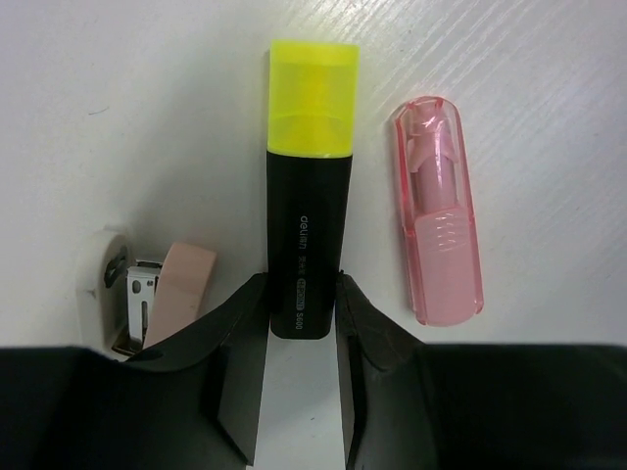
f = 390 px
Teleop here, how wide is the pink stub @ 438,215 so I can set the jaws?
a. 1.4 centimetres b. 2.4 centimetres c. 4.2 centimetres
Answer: b. 2.4 centimetres
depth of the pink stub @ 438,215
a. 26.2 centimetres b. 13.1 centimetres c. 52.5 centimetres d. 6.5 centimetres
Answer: b. 13.1 centimetres
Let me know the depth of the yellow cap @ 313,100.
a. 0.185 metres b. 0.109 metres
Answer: b. 0.109 metres
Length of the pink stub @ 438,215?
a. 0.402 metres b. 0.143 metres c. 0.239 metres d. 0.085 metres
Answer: d. 0.085 metres
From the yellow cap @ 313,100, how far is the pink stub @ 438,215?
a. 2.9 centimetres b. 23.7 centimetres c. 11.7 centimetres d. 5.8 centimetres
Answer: d. 5.8 centimetres
